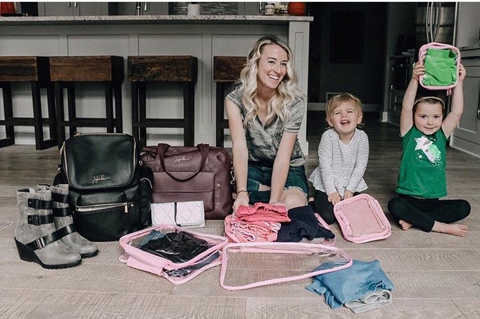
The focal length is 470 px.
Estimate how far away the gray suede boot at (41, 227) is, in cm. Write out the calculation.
Opposite edges: (29, 188), (54, 268)
Real span ≈ 28.9 cm
Apparent span = √((54 − 29)² + (268 − 188)²) = 84 px
Depth = focal length × real span ÷ apparent span = 470 × 28.9 ÷ 84 = 161.7 cm
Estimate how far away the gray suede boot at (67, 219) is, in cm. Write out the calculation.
Opposite edges: (52, 186), (86, 257)
Real span ≈ 28.1 cm
Apparent span = √((86 − 52)² + (257 − 186)²) = 79 px
Depth = focal length × real span ÷ apparent span = 470 × 28.1 ÷ 79 = 167.2 cm
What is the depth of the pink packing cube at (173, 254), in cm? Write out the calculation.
Opposite edges: (118, 242), (220, 264)
Real span ≈ 35.9 cm
Apparent span = √((220 − 118)² + (264 − 242)²) = 104 px
Depth = focal length × real span ÷ apparent span = 470 × 35.9 ÷ 104 = 162.2 cm
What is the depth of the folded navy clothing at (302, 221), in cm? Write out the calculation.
Opposite edges: (276, 240), (335, 235)
Real span ≈ 23.1 cm
Apparent span = √((335 − 276)² + (240 − 235)²) = 59 px
Depth = focal length × real span ÷ apparent span = 470 × 23.1 ÷ 59 = 184.0 cm
